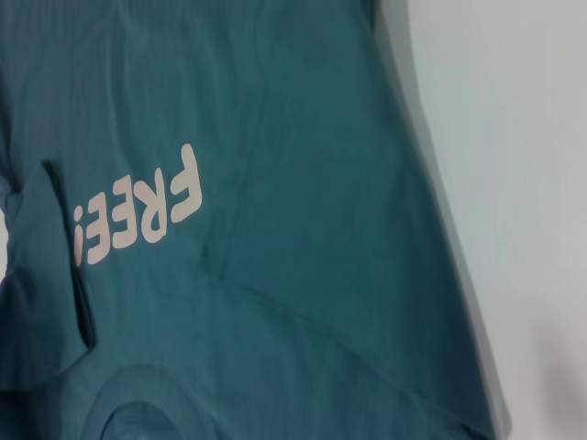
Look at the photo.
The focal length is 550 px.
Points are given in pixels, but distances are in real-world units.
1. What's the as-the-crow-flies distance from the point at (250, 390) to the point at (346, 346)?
roughly 7.3 centimeters
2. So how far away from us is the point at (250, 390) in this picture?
I'd say 30.4 centimeters.
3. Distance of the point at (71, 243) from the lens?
Looks like 47.0 centimeters.
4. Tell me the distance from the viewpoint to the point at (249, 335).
That's 30.9 centimeters.
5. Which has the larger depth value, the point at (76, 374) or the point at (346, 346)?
The farther one is the point at (76, 374).
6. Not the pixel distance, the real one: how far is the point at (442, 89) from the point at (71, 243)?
I get 35.0 centimeters.
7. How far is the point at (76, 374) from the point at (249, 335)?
About 20.9 centimeters apart.
